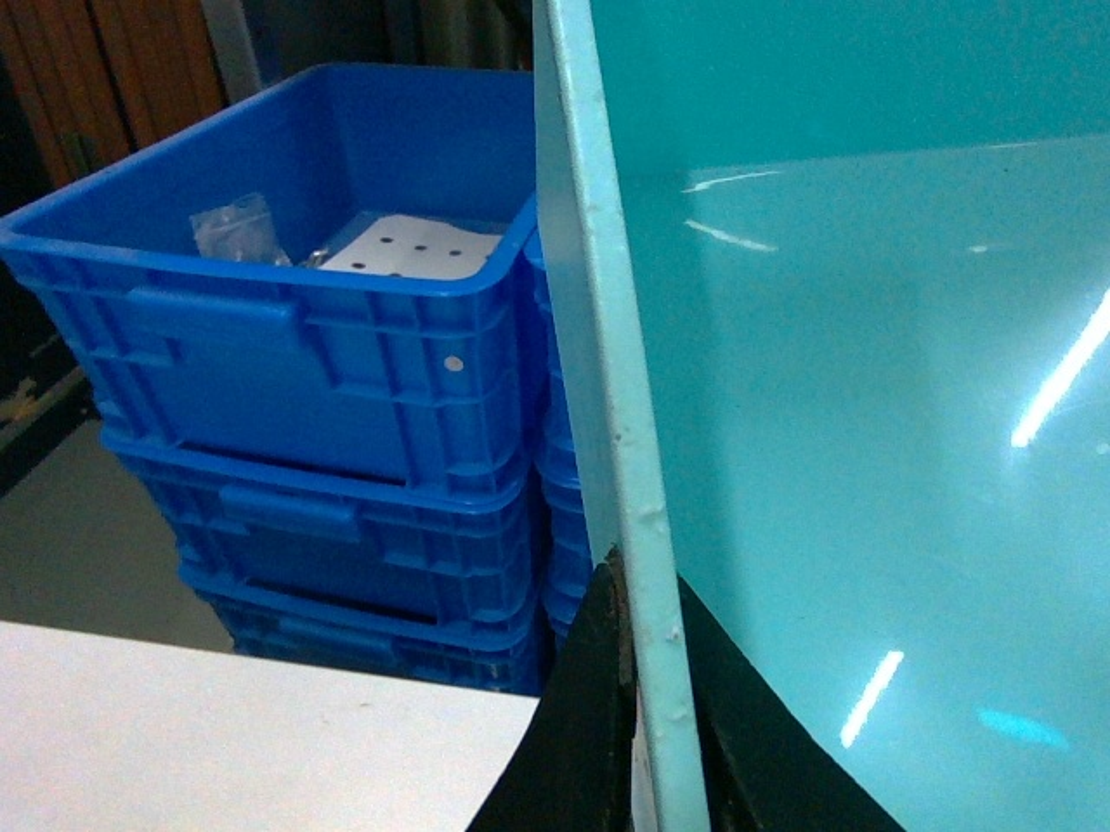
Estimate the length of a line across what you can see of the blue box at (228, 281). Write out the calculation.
Real span ≈ 32.2 cm
Edge pixels: (21, 281), (531, 281)
Span in pixels = 531 - 21 = 510 px
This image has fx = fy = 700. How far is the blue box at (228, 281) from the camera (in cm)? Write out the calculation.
Depth = focal length × real span / span in pixels = 700 × 32.2 / 510 = 44.2 cm
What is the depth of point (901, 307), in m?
0.179
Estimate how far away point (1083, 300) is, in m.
0.184
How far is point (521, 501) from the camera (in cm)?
52.3
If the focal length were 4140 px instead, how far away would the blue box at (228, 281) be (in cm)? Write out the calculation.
Depth = focal length × real span / span in pixels = 4140 × 32.2 / 510 = 261.4 cm
